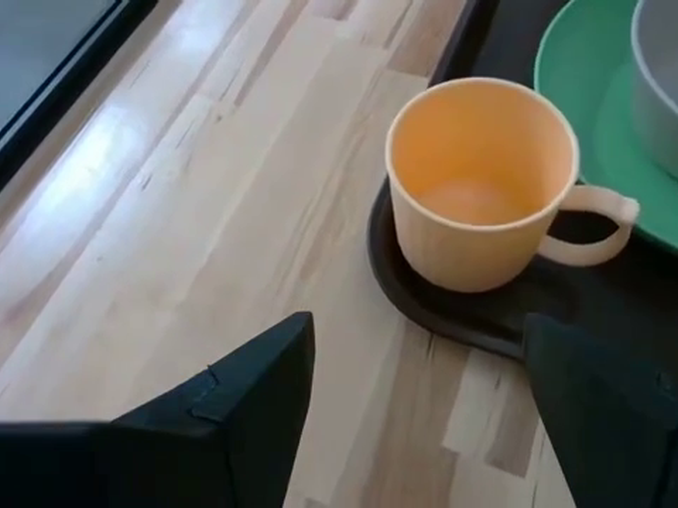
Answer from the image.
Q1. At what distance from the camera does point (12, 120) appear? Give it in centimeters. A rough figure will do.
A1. Roughly 38 cm

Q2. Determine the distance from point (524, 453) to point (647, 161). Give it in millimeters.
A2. Roughly 197 mm

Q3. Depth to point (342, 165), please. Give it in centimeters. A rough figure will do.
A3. Roughly 33 cm

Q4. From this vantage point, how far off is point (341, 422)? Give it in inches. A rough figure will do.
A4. Roughly 10 in

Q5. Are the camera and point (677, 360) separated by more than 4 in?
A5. Yes

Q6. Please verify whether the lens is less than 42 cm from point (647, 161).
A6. Yes

